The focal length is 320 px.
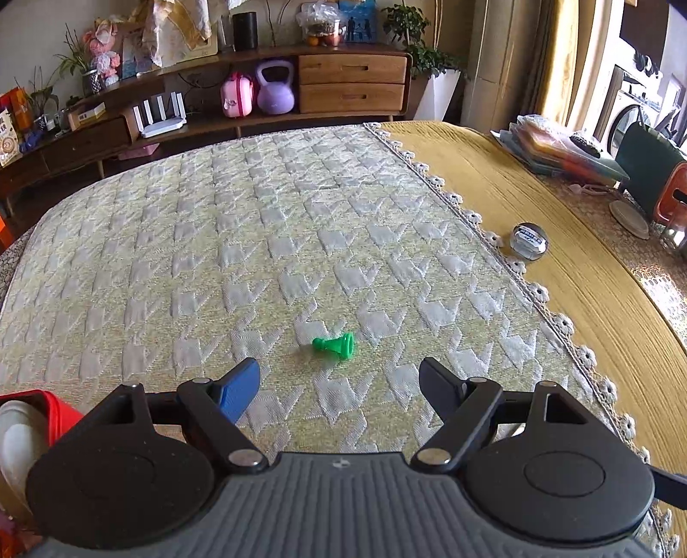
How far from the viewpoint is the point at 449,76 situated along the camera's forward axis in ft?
4.222

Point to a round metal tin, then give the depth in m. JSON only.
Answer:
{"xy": [529, 241], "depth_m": 0.259}

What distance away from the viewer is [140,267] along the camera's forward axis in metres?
0.247

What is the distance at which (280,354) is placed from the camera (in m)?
0.200

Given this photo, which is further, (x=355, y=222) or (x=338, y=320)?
(x=355, y=222)

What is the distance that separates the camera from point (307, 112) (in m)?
1.323

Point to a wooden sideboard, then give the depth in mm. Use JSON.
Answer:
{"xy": [352, 86], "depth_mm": 1263}

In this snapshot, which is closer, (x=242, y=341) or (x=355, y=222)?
(x=242, y=341)

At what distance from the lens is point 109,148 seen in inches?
46.33

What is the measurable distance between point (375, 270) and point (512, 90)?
5.385ft

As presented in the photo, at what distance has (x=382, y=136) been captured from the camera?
1.369ft

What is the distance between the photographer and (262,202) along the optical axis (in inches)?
12.08

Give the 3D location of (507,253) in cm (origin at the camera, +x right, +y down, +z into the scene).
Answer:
(15.5, -3.0, 26.8)

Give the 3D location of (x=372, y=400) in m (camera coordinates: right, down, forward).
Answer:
(0.019, 0.067, 0.181)

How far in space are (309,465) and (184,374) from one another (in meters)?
0.162

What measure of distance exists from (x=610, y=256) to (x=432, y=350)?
0.279 metres

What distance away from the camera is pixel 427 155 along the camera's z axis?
389mm

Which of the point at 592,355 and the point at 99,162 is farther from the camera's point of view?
the point at 99,162

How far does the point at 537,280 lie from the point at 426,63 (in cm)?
141.3
